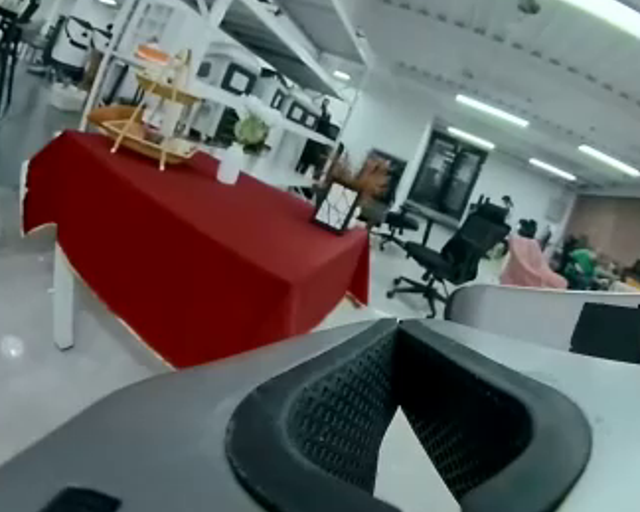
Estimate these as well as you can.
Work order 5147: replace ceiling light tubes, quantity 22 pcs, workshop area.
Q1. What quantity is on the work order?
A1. The work order lists a quantity of 22 pcs.

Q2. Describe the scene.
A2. A tilted view shows a bright indoor workspace with a table draped in a red cloth. On the cloth are a tiered wooden stand, a white vase with greenery and a dark-framed picture. Behind it are white shelves, black office chairs and long ceiling lights.

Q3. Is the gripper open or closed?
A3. The gripper looks open at its base, but its fingertips meet, so it appears closed.

Q4. Of the point at (137, 283) and the point at (480, 91), which lies nearer to the camera? Return JSON.
A4. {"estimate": "point at (137, 283)"}

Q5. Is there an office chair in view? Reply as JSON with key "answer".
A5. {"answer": "yes"}

Q6. Camera-wise, the vase at (230, 161) or the table at (186, 246), which is closer? Return JSON.
A6. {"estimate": "table"}

